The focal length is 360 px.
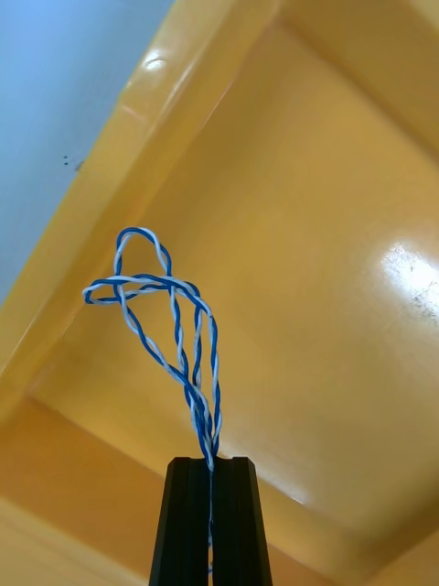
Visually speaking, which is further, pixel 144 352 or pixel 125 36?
pixel 144 352

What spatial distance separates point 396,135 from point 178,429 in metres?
0.22

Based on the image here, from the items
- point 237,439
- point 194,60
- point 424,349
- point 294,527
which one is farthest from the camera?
point 294,527

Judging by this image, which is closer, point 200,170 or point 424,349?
point 200,170

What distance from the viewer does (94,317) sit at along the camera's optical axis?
22.3 cm

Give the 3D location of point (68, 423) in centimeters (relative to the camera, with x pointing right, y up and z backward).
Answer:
(-9.9, -9.0, -24.8)

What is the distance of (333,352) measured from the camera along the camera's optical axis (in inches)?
8.72

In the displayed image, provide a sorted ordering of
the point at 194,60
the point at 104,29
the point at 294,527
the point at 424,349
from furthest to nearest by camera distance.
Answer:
1. the point at 294,527
2. the point at 424,349
3. the point at 104,29
4. the point at 194,60

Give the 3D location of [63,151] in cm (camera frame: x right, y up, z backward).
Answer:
(-8.0, 7.6, -19.4)

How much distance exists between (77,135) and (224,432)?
20.4cm

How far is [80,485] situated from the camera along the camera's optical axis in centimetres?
22.1

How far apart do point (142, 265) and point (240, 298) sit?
0.06 metres

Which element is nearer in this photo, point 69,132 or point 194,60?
point 194,60

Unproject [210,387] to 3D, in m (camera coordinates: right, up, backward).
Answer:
(-0.001, -0.062, -0.234)

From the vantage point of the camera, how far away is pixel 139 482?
0.815 feet

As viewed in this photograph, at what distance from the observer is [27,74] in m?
0.18

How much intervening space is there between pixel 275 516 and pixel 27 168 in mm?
288

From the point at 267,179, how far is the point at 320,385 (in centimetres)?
13.1

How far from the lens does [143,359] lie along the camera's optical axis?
23.1 centimetres

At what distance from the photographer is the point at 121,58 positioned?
0.583 ft

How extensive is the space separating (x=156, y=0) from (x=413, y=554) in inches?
15.50

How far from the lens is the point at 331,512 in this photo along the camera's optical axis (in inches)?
10.38

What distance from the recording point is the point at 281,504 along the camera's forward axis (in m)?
0.26
